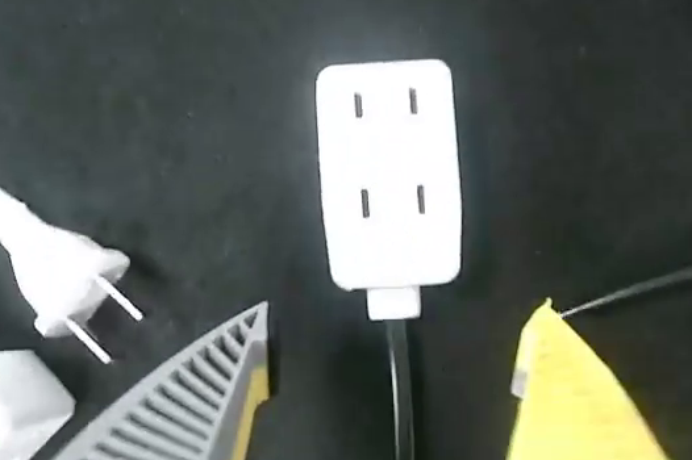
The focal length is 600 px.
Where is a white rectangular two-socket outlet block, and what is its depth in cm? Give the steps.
Position in the image: (388, 176)
Edges: (382, 62), (399, 319)
Size in pixels = √((399 - 382)² + (319 - 62)²) = 258 px
Actual size ≈ 5.8 cm
Depth = focal length · actual size / size in pixels = 600 · 5.8 / 258 = 13.5 cm
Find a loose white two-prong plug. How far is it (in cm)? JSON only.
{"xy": [53, 274], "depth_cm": 13.5}
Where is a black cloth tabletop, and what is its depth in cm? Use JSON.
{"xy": [583, 26], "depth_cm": 14.9}
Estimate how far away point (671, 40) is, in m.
0.148
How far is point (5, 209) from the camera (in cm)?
14.2
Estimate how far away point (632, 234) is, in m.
0.143
